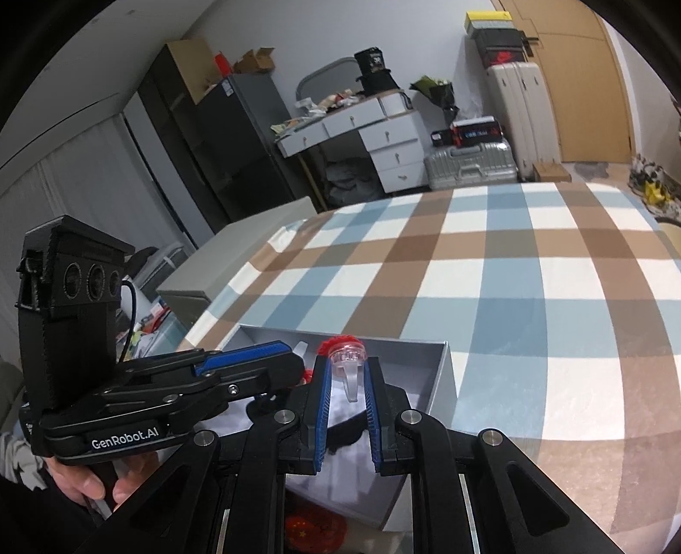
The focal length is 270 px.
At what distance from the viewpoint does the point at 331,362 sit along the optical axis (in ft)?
0.396

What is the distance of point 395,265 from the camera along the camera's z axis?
32.6 centimetres

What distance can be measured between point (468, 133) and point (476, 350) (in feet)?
4.170

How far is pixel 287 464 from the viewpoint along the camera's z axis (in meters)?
0.061

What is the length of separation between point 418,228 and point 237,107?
193.2cm

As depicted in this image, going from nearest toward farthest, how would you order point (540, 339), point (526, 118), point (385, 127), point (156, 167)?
1. point (540, 339)
2. point (526, 118)
3. point (385, 127)
4. point (156, 167)

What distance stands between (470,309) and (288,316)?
0.713 ft

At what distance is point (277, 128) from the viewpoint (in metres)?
1.804

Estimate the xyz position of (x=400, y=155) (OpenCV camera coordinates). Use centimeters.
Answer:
(36.6, -75.4, 150.0)

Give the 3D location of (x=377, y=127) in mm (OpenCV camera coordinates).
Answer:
(217, -913, 1427)

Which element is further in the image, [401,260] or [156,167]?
[156,167]

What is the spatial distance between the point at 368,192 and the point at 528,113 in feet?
4.042

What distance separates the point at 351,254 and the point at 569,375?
1.057 ft

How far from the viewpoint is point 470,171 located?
1.153 metres

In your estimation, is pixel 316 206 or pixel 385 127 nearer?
pixel 385 127

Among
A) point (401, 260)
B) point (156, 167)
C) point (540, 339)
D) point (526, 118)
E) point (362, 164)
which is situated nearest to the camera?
point (540, 339)

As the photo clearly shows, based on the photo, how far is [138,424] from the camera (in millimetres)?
64

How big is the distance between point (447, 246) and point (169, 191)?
3.290m

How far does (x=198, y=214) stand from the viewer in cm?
266.1

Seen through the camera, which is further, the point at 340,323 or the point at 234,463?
the point at 340,323

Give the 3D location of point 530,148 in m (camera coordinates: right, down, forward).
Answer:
(1.020, -0.724, 1.055)

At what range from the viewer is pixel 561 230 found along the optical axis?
237 mm

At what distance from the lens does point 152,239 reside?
2.679 metres
